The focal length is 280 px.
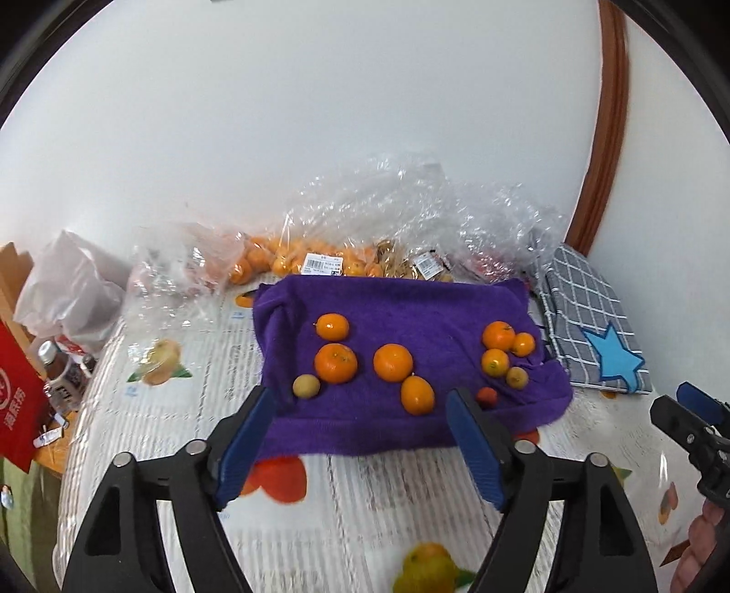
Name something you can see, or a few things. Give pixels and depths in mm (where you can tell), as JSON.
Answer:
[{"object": "white wall", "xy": [320, 114], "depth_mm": 356}, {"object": "crumpled clear plastic bags", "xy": [411, 205]}]

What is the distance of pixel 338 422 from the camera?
0.695 feet

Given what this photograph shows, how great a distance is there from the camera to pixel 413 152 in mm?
421

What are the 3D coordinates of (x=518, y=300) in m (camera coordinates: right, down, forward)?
(0.235, -0.023, 0.370)

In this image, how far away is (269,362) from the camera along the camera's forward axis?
250mm

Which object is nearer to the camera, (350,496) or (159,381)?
(350,496)

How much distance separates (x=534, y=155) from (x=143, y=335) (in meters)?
0.76

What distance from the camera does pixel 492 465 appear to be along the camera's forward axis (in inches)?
2.64

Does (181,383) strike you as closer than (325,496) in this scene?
No

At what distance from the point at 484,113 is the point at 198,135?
0.50 metres

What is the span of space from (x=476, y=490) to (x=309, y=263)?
0.36 m

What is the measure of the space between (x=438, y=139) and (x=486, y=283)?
26.7 cm

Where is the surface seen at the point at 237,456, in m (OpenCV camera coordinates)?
(-0.037, 0.042, 0.072)

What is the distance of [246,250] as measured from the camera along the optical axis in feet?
1.30

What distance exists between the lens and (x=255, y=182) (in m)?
0.41

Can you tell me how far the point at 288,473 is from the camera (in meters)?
0.20

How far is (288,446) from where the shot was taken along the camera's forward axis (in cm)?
21.2

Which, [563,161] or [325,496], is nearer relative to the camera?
[325,496]
